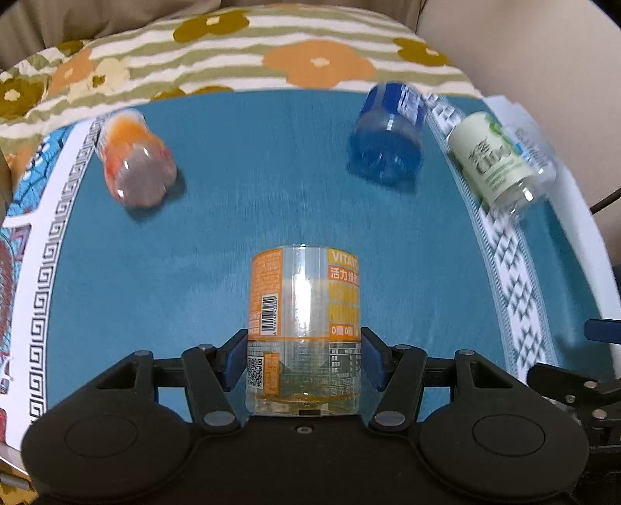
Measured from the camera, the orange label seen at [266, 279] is 133 millimeters away.
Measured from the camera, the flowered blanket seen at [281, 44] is 633 millimeters away.
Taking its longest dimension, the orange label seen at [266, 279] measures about 40 millimeters.
